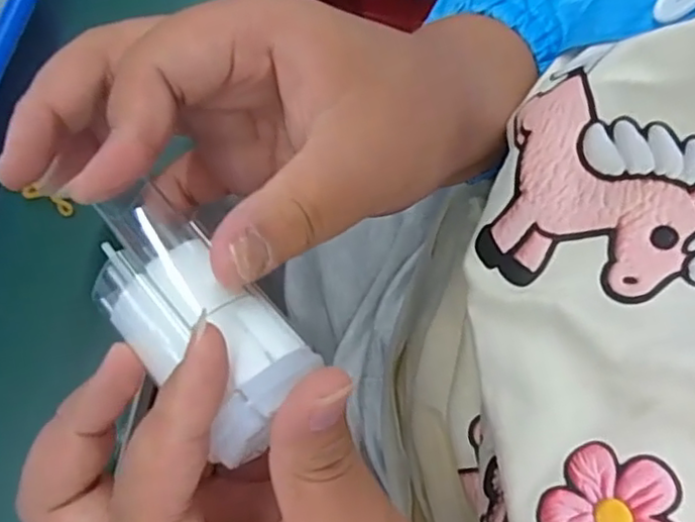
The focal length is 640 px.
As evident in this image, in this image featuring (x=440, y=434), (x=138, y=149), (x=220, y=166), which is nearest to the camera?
(x=138, y=149)

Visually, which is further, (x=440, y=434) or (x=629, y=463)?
(x=440, y=434)

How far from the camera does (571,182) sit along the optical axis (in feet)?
0.629

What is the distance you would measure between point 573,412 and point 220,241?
0.355 feet

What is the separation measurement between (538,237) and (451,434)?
115 millimetres

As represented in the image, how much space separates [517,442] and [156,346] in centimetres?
10.4

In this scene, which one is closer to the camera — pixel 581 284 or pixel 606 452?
pixel 606 452

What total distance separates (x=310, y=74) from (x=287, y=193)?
0.042 meters

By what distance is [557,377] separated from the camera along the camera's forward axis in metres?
0.191

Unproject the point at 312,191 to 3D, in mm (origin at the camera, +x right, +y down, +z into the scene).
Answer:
(-10, -20, 183)

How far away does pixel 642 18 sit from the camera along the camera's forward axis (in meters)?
0.213

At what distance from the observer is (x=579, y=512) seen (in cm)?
17.0

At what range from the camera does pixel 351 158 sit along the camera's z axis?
19.0cm

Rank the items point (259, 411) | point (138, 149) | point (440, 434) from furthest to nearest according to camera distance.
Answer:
point (440, 434) > point (138, 149) > point (259, 411)

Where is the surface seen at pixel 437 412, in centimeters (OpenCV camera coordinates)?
(3.9, 6.6, 28.8)

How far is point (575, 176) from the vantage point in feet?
0.627

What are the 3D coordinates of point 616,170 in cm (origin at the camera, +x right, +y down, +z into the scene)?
(7.6, -2.6, 18.8)

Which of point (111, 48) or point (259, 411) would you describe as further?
point (111, 48)

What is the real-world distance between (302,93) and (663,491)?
144 mm

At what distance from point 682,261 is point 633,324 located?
0.078 feet

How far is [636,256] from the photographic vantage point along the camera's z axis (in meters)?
0.190

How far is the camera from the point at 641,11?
215 mm

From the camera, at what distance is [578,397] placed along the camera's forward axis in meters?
0.186
